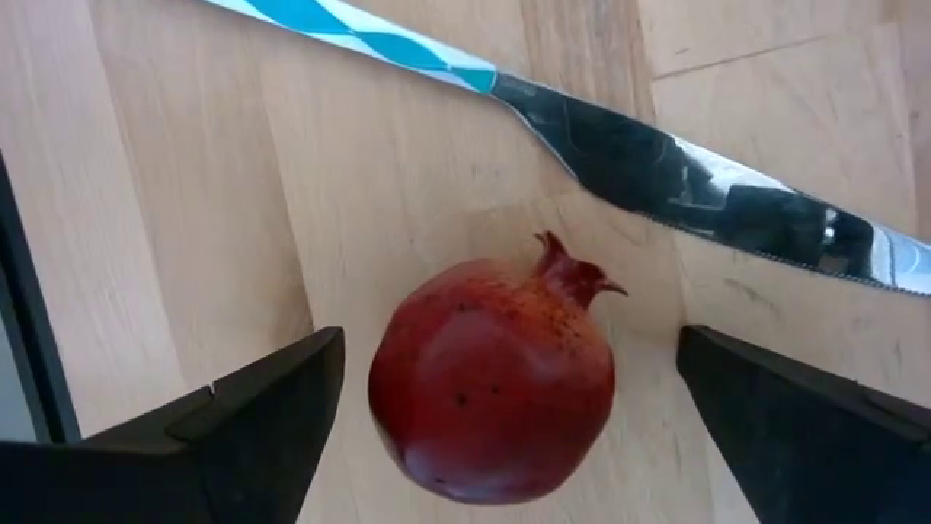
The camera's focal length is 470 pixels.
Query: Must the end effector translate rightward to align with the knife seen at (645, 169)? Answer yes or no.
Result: yes
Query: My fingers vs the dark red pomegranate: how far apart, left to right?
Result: 0.6 cm to the left
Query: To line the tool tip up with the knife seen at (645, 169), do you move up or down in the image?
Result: up
